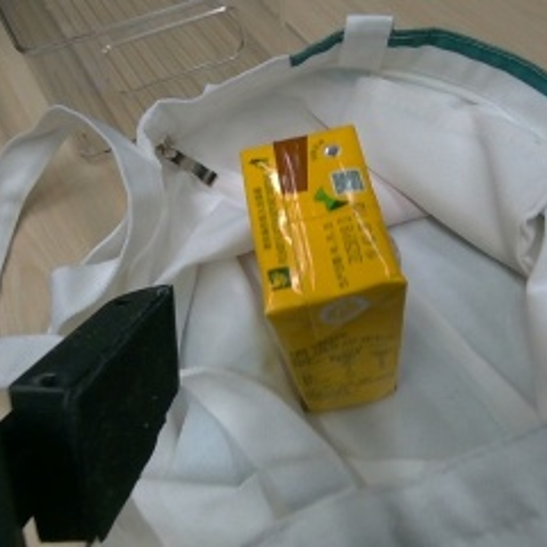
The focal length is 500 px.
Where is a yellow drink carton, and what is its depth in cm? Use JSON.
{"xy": [333, 279], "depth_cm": 14.0}
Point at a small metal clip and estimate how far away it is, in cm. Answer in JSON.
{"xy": [178, 162], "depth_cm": 27.3}
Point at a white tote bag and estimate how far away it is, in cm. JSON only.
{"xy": [536, 206], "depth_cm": 21.5}
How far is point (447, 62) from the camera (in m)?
0.269
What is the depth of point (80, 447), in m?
0.064
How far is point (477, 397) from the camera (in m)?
0.229
